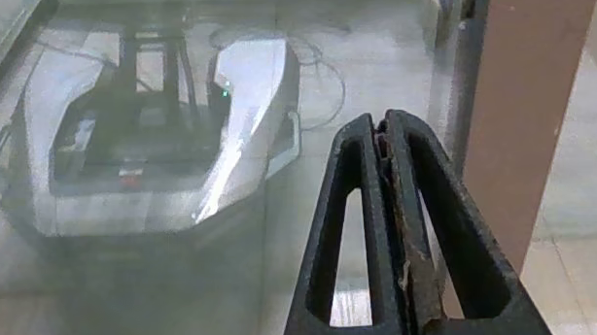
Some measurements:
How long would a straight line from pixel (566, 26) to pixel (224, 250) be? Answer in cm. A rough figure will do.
42 cm

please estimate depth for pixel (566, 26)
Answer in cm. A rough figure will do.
51 cm

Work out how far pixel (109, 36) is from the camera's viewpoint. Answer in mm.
533 mm

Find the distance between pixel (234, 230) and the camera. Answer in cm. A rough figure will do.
69 cm

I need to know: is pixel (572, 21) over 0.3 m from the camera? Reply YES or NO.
YES

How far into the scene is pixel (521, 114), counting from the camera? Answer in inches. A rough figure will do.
23 in

